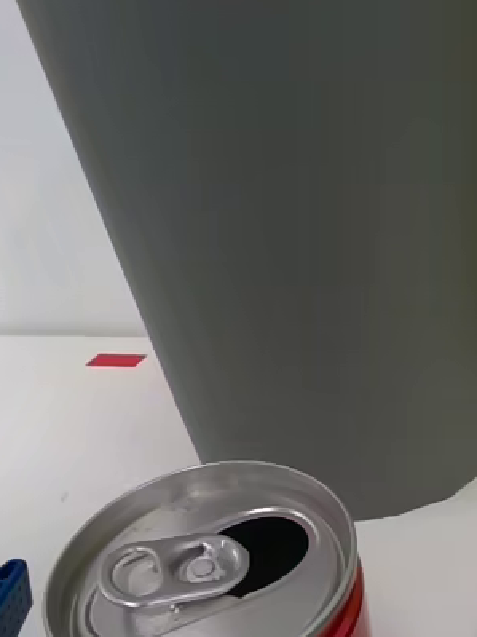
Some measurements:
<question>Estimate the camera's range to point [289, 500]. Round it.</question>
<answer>5 inches.</answer>
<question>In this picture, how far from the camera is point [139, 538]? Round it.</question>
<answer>4 inches.</answer>
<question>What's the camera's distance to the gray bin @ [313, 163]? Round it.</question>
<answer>7 inches.</answer>
